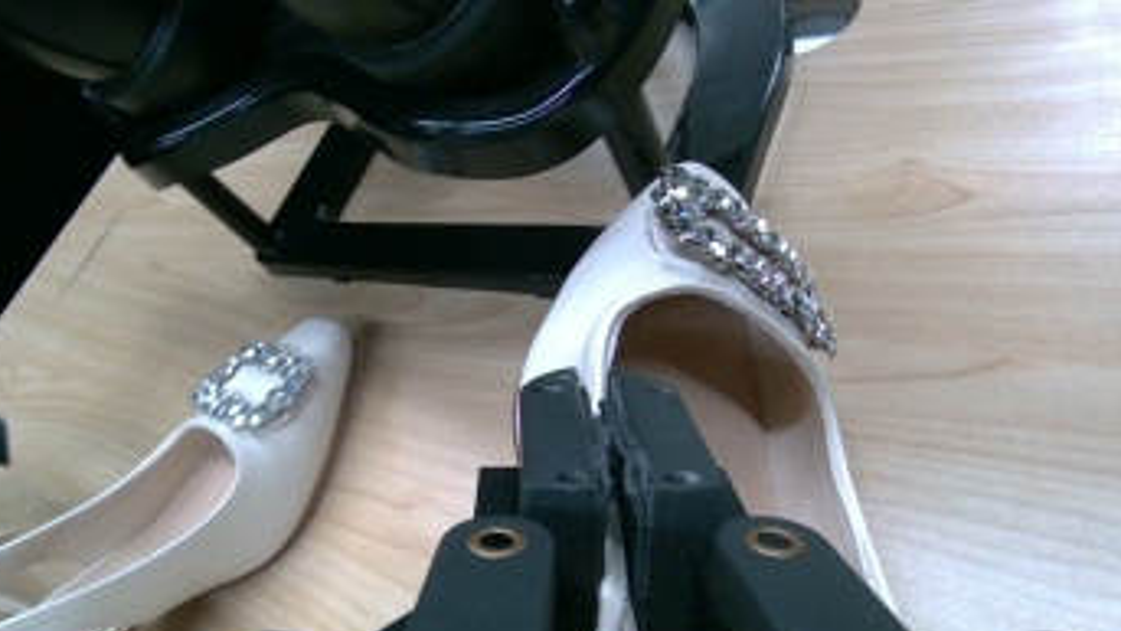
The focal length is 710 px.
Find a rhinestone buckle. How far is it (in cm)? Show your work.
Position in the image: (253, 387)
Edges: (222, 421), (291, 352)
Size in the image = sqrt((291 - 222)**2 + (421 - 352)**2) = 98 px
Real size ~ 3.9 cm
Distance = focal length * real size / size in the image = 710 * 3.9 / 98 = 28.3 cm
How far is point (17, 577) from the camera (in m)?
0.370
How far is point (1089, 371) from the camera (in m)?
0.196
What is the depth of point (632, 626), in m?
0.081
